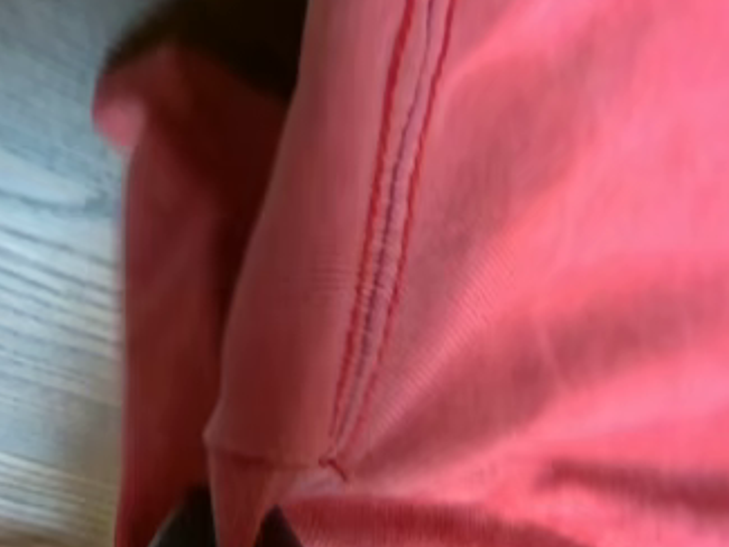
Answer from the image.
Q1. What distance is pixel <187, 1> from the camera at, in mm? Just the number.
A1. 168

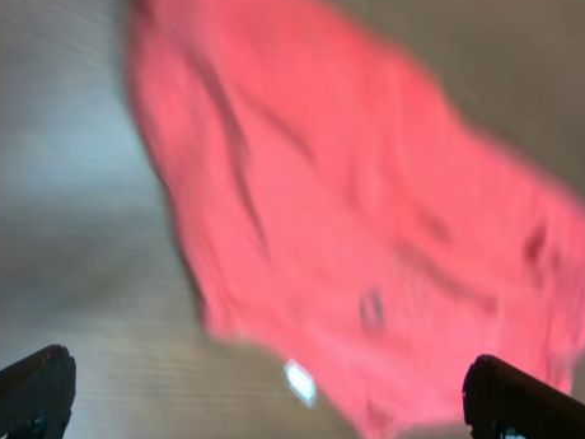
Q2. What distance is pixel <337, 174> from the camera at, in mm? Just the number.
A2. 298

